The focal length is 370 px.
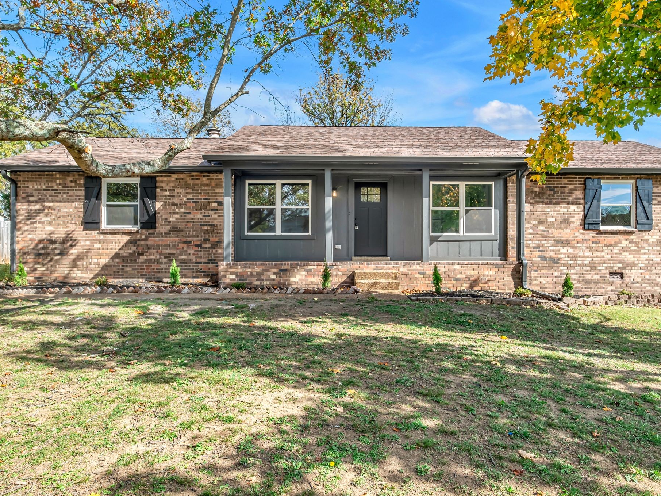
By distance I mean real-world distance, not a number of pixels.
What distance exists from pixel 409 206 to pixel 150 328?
302 inches

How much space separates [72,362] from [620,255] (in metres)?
12.1

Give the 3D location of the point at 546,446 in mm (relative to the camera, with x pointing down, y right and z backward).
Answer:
(1375, 1505, -2495)

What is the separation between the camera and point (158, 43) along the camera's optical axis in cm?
716

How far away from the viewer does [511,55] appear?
198 inches

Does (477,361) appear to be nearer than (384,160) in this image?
Yes

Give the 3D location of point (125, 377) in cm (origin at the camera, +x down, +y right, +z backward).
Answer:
(125, -197, -358)

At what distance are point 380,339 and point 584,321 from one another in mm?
4092

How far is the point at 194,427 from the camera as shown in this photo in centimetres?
267

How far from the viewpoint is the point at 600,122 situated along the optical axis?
566cm

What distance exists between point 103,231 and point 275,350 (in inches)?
321

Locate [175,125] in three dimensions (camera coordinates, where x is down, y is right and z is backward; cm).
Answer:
(-833, -1058, -2531)

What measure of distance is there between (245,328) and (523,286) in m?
7.01

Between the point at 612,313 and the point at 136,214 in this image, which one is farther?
the point at 136,214

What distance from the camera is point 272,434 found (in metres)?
2.57

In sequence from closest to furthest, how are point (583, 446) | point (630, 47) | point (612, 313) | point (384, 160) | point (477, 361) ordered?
point (583, 446) < point (477, 361) < point (630, 47) < point (612, 313) < point (384, 160)

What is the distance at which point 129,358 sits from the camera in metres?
4.11

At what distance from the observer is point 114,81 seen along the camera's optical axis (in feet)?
21.5

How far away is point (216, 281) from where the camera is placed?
32.2ft

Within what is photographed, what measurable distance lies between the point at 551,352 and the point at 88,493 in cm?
481

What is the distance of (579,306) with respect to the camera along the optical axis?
7504 millimetres

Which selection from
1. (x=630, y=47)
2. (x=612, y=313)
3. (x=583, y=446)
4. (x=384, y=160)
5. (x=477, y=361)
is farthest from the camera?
(x=384, y=160)

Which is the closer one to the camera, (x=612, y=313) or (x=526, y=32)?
(x=526, y=32)
